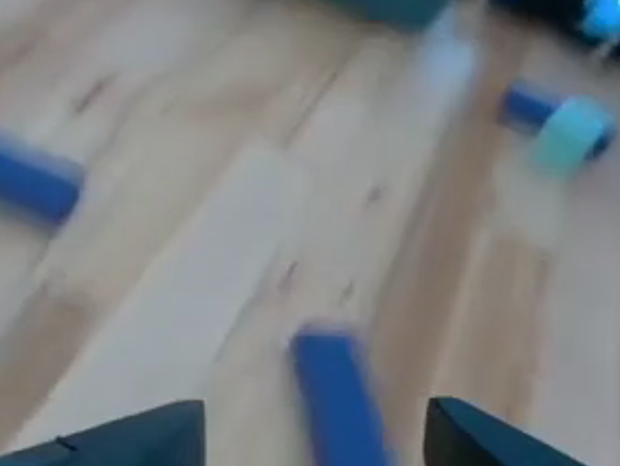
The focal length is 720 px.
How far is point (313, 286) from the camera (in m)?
0.324
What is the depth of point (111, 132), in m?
0.352
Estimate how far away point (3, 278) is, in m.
0.278
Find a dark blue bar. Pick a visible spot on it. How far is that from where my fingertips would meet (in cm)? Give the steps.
Where the fingertips would meet: pixel (314, 433), depth ≈ 11.0 cm
Dark blue bar: pixel (346, 416), depth ≈ 26.4 cm
Forward = object depth - fingertip depth = 26.4 - 11.0 = 15.4 cm
Right of the fingertips ≈ 2.6 cm
Down from the fingertips ≈ 2.1 cm
Straight-line distance = √(forward² + right² + down²) = √(15.4² + 2.6² + 2.1²) = 15.8 cm
